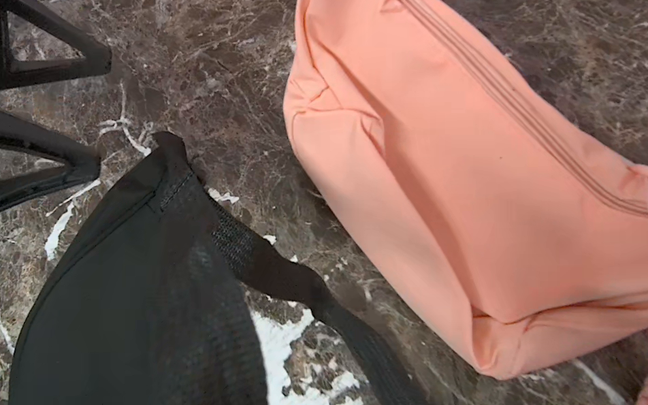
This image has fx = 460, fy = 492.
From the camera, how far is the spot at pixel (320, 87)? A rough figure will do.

0.31 metres

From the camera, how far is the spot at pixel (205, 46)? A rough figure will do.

0.42 metres

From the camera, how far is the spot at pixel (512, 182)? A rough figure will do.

0.31 metres

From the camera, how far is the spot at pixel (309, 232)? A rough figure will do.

0.35 metres

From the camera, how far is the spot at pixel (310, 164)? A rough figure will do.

0.32 metres

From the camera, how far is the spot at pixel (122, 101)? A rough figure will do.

0.41 metres

